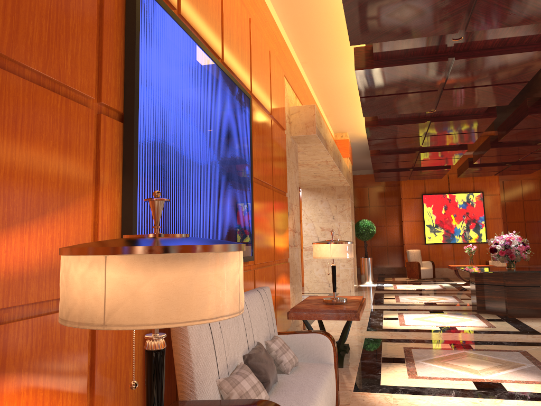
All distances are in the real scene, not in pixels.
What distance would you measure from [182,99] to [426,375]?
3488mm

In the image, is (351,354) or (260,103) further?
(351,354)

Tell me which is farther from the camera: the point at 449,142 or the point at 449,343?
the point at 449,142

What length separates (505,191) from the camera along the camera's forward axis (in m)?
17.8

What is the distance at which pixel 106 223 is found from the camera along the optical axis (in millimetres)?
2009

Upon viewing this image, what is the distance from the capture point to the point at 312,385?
9.64 feet

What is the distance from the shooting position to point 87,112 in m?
1.91

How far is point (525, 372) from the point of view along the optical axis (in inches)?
176

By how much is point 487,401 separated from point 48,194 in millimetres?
3618

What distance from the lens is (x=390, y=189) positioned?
18.8m

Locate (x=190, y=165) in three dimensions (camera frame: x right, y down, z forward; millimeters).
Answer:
(-475, -111, 2794)

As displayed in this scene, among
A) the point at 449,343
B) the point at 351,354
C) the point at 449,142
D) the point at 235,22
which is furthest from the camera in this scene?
the point at 449,142

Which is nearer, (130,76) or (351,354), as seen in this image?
(130,76)

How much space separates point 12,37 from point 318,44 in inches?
229

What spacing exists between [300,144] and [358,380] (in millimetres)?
3645

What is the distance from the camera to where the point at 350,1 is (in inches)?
156

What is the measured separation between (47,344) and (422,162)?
11.5 meters

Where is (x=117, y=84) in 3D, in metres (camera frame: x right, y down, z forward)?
(-0.70, -0.46, 2.15)

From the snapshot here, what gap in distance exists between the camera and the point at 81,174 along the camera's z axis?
1858 mm

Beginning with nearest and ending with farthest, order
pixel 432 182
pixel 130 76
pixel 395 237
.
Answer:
pixel 130 76 < pixel 432 182 < pixel 395 237

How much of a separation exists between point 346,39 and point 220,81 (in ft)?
12.9

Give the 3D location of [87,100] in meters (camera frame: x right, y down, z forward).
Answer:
(-0.76, -0.35, 1.96)

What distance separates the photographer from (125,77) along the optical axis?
2.20 m
